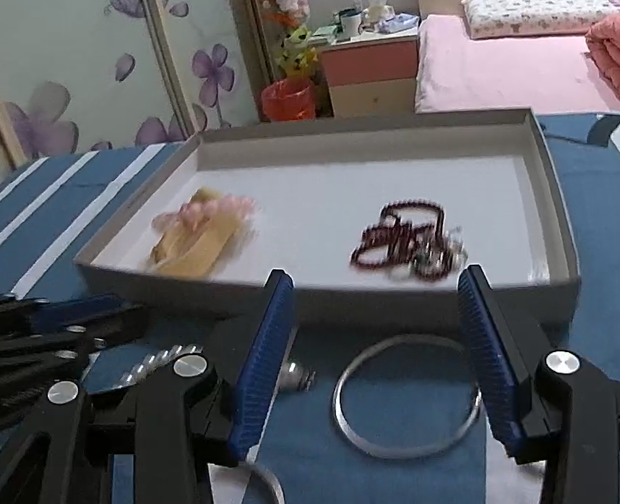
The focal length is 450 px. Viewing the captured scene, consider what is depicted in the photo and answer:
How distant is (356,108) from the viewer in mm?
2011

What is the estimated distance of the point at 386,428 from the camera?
0.636 feet

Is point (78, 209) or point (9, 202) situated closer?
point (78, 209)

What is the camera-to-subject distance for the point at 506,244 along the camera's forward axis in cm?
26.2

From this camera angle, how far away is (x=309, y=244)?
1.029 feet

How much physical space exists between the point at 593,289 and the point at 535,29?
1642mm

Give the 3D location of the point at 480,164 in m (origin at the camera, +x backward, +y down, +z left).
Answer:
(-0.335, -0.068, -0.137)

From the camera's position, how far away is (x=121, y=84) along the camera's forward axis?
1.34 meters

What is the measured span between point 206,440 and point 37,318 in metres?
0.18

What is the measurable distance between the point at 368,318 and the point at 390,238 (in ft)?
0.24

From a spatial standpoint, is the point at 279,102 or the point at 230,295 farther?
the point at 279,102

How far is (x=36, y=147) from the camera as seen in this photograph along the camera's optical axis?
40.62 inches

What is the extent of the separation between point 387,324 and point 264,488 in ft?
0.35

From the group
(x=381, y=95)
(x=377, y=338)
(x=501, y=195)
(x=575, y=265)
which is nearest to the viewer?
(x=575, y=265)

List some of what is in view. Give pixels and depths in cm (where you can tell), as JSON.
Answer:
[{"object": "silver bangle", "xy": [406, 395]}, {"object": "pink bed", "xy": [594, 59], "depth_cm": 114.9}, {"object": "grey tray", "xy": [550, 197]}]

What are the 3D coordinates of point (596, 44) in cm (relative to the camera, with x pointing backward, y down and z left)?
(-111.0, -64.6, -92.4)

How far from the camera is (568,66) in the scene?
116.7 centimetres

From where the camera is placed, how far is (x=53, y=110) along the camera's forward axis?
3.524ft
